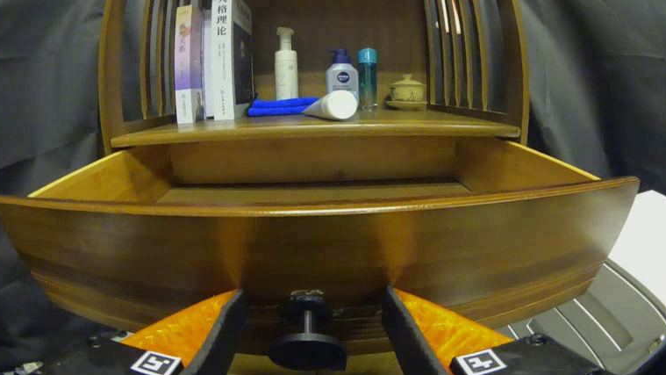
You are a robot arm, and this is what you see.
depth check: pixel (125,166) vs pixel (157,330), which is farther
That's pixel (125,166).
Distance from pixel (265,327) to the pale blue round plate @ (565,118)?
This photo doesn't show any pale blue round plate.
